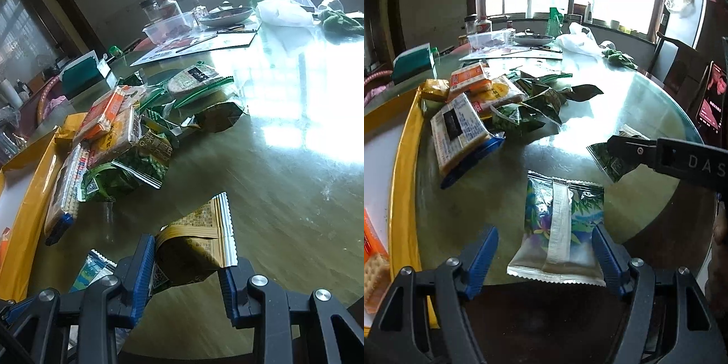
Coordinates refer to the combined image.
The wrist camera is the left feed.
**Question:** If you measured straight from the tray at [28, 192] to the gold-and-brown snack packet at [198, 245] with a ruler, what would you get? Round it.
**Answer:** approximately 9 in

**Question:** Which one is less deep in the scene, the point at [27, 59] or the floral packet at [90, 271]?
**Answer:** the floral packet at [90, 271]

**Question:** Tell me if the tray at [28, 192] is farther away than the gold-and-brown snack packet at [198, 245]. True or false?
**Answer:** true

